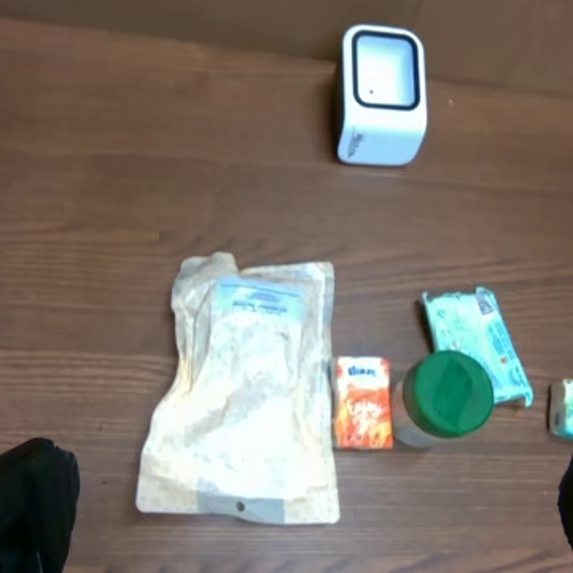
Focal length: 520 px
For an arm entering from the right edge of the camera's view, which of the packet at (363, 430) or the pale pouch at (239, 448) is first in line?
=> the packet
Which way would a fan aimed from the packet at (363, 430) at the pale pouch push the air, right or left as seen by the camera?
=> left
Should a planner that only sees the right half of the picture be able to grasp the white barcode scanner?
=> yes
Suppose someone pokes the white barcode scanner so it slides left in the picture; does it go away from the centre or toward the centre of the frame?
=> toward the centre
